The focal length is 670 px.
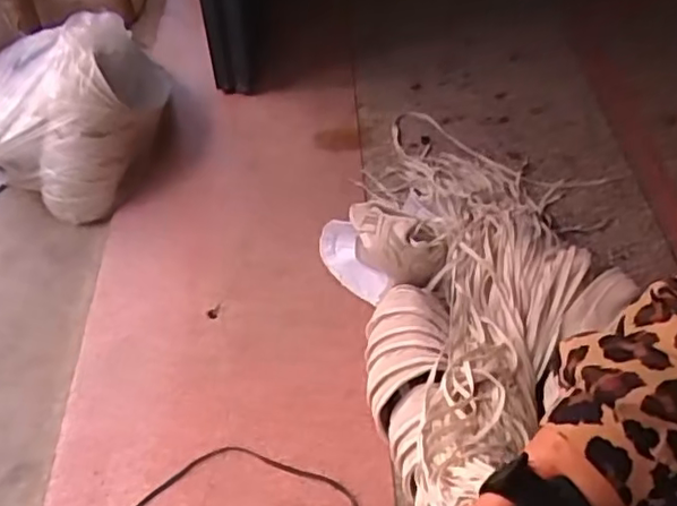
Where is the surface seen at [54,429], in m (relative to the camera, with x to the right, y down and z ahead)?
(-0.448, 0.279, 1.037)

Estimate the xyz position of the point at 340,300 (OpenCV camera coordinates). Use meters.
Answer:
(0.002, 0.083, 1.161)

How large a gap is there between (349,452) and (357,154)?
67.1 cm

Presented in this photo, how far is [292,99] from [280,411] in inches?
32.75

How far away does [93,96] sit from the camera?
1.208 metres

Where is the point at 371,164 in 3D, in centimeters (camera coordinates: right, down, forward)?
(6.9, -18.4, 139.3)

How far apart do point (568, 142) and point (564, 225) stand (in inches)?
11.18

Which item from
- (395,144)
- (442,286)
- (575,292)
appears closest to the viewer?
(575,292)

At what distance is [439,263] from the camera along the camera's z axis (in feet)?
3.410

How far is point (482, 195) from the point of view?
1.292m

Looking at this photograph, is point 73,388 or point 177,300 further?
point 177,300

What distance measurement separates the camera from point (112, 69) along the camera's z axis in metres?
1.241

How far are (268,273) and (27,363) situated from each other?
0.433 metres

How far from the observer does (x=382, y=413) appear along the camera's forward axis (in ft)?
3.064

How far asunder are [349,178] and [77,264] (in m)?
0.557

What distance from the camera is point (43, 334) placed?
3.689 feet

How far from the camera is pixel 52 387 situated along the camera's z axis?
1068 millimetres

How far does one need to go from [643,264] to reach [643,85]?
56.2cm

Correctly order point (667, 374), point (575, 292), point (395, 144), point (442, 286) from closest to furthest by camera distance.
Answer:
point (667, 374) < point (575, 292) < point (442, 286) < point (395, 144)

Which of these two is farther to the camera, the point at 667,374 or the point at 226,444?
the point at 226,444

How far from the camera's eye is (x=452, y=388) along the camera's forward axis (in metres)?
0.858

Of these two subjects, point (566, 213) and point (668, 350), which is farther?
point (566, 213)

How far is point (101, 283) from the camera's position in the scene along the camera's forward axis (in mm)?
1208
